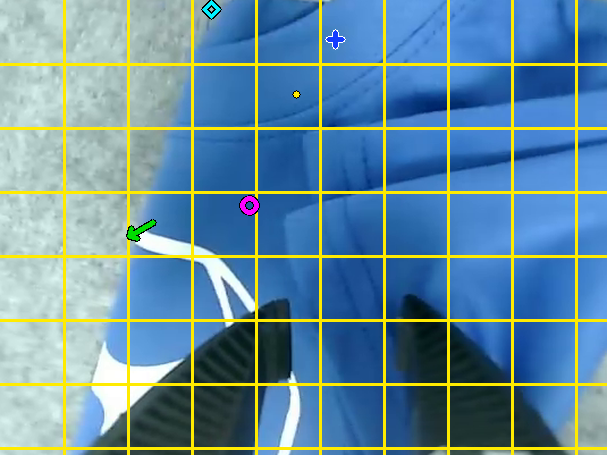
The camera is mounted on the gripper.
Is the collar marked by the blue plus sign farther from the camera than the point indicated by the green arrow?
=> No.
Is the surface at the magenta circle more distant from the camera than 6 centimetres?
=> Yes.
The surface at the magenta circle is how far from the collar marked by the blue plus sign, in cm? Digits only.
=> 4.7
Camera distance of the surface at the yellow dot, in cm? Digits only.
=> 12.8
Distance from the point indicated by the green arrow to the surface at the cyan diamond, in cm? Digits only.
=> 7.3
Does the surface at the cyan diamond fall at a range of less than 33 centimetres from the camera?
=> Yes.
